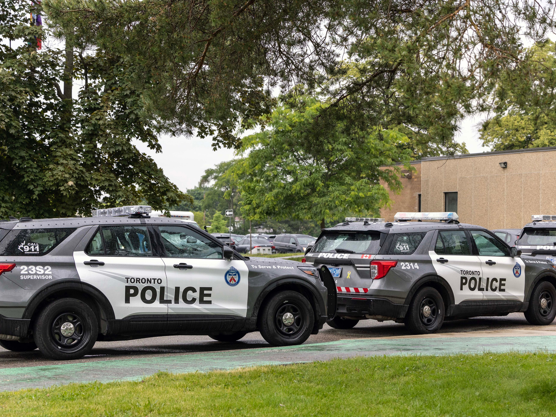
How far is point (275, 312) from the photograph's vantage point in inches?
380

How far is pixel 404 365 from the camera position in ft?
23.9

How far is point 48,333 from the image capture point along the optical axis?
820cm

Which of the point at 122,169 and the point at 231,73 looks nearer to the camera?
the point at 231,73

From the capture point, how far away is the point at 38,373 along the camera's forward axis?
7.16m

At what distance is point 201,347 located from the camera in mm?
10051

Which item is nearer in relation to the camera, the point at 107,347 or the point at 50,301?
the point at 50,301

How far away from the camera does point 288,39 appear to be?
11.6 meters

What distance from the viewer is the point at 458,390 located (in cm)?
614

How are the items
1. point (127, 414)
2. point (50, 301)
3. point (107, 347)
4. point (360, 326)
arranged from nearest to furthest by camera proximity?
point (127, 414) < point (50, 301) < point (107, 347) < point (360, 326)

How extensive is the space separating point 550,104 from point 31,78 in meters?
15.3

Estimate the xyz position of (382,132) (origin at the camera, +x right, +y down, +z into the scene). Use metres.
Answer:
(3.50, -2.53, 24.07)

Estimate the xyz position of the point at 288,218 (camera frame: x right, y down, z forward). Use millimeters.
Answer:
(550, 541, 39474)

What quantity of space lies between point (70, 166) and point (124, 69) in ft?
11.2

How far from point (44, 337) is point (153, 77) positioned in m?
4.85

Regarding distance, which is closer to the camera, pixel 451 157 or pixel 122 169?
pixel 451 157

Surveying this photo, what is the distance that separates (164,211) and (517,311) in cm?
1189

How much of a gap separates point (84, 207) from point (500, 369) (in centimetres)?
1517

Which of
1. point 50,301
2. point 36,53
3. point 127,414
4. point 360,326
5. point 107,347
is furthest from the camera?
point 36,53

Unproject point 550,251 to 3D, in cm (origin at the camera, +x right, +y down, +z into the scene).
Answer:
(586, 92, 1551)

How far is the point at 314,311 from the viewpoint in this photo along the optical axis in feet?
32.6

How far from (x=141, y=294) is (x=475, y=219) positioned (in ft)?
91.2

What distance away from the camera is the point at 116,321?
8.56 metres
